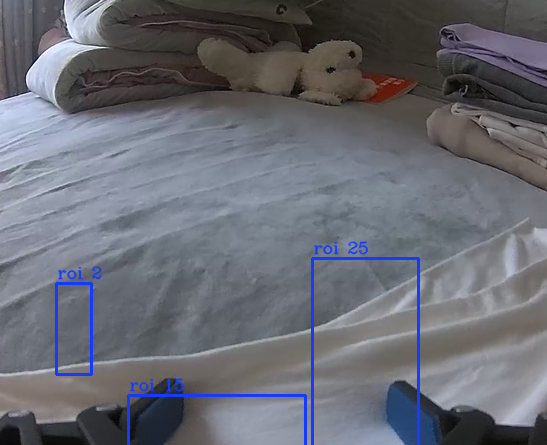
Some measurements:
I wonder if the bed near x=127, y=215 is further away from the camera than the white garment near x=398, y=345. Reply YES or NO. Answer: YES
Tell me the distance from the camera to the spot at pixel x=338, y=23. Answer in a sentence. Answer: From the lens, the spot at pixel x=338, y=23 is about 95.9 centimeters away.
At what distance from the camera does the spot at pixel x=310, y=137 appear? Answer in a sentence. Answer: The z-distance from the camera to the spot at pixel x=310, y=137 is 51.5 centimeters.
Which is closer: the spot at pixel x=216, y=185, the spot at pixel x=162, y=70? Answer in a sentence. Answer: Of the spot at pixel x=162, y=70 and the spot at pixel x=216, y=185, the one nearer the lens is the spot at pixel x=216, y=185.
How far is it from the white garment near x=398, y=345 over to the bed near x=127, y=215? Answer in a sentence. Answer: From the white garment near x=398, y=345 to the bed near x=127, y=215 it is 21.5 centimeters.
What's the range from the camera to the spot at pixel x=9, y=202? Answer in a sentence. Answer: The spot at pixel x=9, y=202 appears at a camera distance of 32.9 centimeters.
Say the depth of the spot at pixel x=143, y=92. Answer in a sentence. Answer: The spot at pixel x=143, y=92 is at a depth of 78.9 centimeters.
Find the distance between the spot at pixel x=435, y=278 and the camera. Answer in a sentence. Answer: From the lens, the spot at pixel x=435, y=278 is about 21.7 centimeters away.
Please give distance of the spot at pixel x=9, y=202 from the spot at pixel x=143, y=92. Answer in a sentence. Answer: The spot at pixel x=9, y=202 and the spot at pixel x=143, y=92 sit about 52.3 centimeters from each other.
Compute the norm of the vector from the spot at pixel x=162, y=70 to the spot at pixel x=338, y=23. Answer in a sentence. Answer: A straight line from the spot at pixel x=162, y=70 to the spot at pixel x=338, y=23 would be 47.1 centimeters long.
